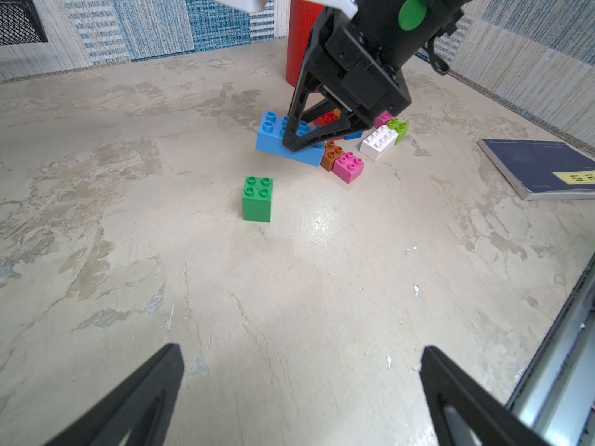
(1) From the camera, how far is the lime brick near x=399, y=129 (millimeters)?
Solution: 396 millimeters
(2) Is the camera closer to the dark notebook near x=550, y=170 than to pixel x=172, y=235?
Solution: no
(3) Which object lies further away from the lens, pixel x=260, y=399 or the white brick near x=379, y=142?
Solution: the white brick near x=379, y=142
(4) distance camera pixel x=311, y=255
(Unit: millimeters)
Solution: 277 millimeters
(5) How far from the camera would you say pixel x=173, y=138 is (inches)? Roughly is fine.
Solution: 14 inches
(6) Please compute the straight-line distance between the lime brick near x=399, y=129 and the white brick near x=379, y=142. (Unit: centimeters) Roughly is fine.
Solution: 5 centimeters
